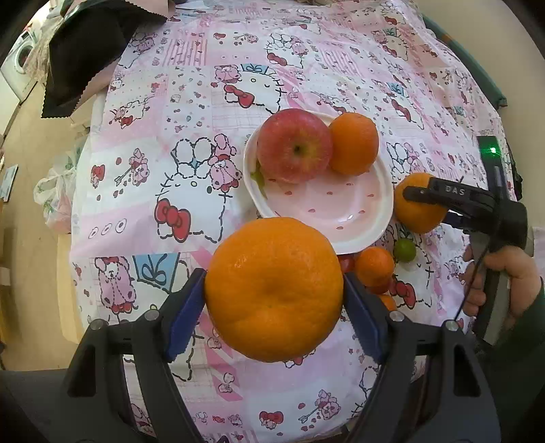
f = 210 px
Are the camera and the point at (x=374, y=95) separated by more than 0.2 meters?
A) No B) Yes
B

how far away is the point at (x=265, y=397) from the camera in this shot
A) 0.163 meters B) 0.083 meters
A

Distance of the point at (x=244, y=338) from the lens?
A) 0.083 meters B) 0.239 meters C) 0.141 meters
A

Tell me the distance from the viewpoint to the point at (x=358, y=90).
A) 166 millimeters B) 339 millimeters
B

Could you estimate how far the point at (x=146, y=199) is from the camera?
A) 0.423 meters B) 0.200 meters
B

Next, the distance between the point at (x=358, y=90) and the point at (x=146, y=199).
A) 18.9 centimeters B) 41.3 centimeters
B

